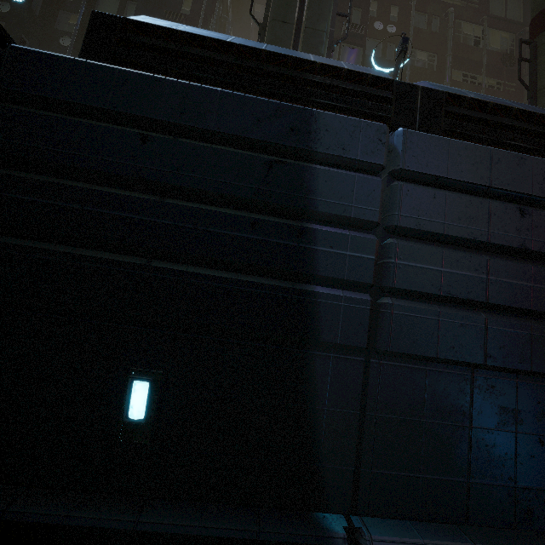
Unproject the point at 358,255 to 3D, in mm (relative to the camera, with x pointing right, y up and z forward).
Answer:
(1267, 259, 4035)

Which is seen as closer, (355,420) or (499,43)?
(355,420)

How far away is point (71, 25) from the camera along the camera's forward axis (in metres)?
16.2

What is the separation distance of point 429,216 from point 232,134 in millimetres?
3270

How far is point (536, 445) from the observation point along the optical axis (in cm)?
416

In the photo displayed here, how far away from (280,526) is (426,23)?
27.5 meters

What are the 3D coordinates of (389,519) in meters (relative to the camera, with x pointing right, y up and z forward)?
(1.71, -3.61, 3.98)

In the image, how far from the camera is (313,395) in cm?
391

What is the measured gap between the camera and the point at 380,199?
4.20m

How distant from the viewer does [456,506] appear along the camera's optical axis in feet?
12.8

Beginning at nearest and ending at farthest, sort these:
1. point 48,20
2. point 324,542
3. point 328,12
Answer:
point 324,542 < point 328,12 < point 48,20

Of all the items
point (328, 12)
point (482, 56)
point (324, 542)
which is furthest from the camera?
point (482, 56)

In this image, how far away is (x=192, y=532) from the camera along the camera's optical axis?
3344mm

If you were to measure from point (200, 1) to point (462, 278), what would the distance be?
22.9m

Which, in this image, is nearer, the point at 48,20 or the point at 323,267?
the point at 323,267

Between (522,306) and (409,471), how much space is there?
9.87 ft

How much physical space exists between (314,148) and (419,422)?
4.39 m

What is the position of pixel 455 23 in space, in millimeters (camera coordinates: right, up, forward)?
(12673, 17281, 18906)

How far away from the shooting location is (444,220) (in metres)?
4.26

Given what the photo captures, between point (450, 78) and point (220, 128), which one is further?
point (450, 78)

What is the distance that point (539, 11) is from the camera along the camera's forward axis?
11.1 meters

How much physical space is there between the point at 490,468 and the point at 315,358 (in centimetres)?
309

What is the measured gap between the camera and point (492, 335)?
13.4ft
